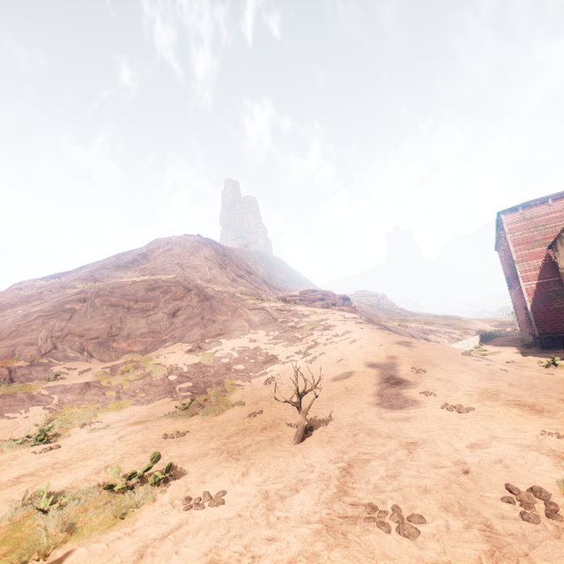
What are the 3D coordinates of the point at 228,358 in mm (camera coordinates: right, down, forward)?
(-3270, 4676, 17297)

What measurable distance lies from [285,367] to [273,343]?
12.3ft

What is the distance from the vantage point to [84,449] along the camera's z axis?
8750 mm

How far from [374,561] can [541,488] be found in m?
2.81

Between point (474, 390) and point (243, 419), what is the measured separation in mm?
8114

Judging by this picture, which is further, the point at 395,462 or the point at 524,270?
the point at 524,270

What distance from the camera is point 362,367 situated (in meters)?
13.9

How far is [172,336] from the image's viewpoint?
889 inches

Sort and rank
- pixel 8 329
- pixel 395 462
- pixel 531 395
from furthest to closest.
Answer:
pixel 8 329
pixel 531 395
pixel 395 462

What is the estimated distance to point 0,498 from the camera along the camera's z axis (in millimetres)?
6020

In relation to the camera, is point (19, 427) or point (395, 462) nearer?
point (395, 462)

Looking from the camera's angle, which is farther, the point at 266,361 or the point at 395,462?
the point at 266,361

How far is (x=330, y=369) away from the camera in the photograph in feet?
47.5

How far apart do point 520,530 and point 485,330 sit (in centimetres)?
5056

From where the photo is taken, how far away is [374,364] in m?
14.1

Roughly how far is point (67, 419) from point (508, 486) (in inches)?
609

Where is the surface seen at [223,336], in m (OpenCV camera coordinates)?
(-4.44, 4.11, 21.38)

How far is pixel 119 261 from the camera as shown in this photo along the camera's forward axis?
39.3 metres

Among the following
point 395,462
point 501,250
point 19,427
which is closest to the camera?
point 395,462

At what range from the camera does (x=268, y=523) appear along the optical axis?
4164 mm

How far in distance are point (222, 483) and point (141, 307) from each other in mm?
22166

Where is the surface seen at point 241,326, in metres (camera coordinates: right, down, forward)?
(-3.27, 3.55, 22.52)

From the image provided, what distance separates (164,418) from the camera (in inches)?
462
